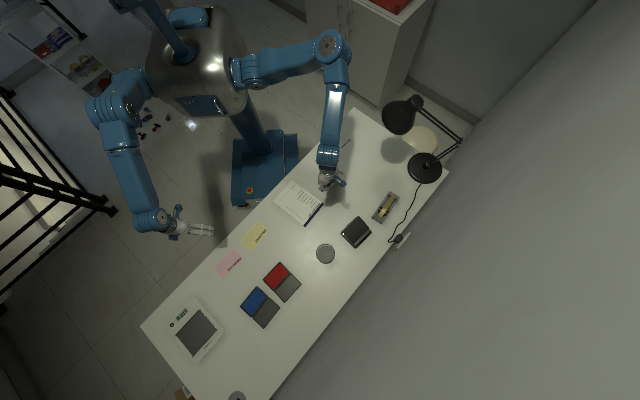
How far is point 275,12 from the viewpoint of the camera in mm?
2615

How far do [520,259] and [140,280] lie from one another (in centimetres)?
231.2

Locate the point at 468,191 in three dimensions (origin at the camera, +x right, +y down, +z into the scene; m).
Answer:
(0.399, -0.023, 0.639)

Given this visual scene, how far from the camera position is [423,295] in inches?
15.64

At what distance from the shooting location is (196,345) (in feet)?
3.285

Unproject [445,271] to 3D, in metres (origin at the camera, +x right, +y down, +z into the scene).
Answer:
(0.206, 0.117, 0.390)

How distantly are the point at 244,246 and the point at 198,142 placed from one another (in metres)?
1.480

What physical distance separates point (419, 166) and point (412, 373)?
1068 millimetres

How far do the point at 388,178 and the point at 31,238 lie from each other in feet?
12.756

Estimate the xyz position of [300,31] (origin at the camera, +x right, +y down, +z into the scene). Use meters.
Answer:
(-0.206, -1.782, 2.513)

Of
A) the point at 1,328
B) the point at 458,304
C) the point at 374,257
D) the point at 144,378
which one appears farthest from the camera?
the point at 1,328

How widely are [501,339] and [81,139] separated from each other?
322.9cm

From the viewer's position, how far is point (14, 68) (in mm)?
2387

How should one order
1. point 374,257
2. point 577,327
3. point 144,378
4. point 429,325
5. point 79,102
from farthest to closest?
point 79,102, point 144,378, point 374,257, point 429,325, point 577,327

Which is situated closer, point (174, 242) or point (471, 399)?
point (471, 399)

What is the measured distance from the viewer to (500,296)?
23.2 centimetres

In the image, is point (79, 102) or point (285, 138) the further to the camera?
point (79, 102)

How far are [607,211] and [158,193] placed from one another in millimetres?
2457

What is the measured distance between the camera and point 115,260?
1.885 metres

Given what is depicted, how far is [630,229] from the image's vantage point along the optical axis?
166mm

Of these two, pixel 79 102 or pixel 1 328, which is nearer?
pixel 1 328

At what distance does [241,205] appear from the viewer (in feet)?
6.119

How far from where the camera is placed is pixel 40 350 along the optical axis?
5.634 ft
